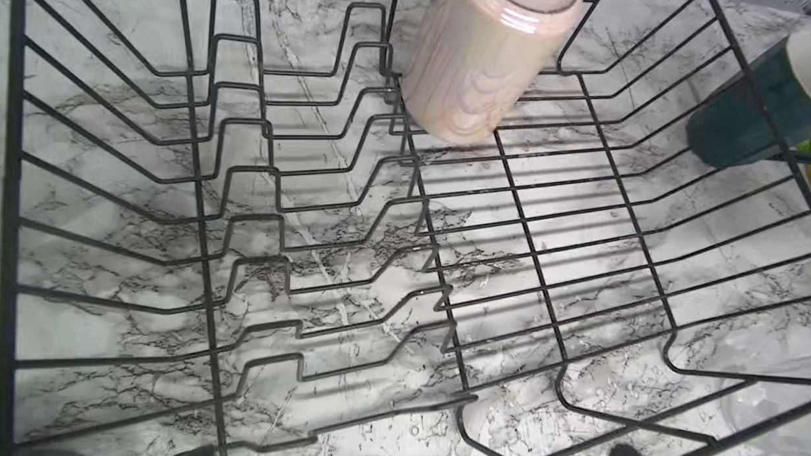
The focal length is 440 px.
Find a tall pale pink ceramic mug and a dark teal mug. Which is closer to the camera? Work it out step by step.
Tall pale pink ceramic mug: pixel (505, 4), depth ≈ 22.2 cm
Dark teal mug: pixel (803, 73), depth ≈ 35.2 cm
Compare the depths: 22.2 < 35.2
Closer to the camera: tall pale pink ceramic mug
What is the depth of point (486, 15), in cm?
22.4
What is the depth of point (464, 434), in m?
0.291
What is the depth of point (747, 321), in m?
0.395
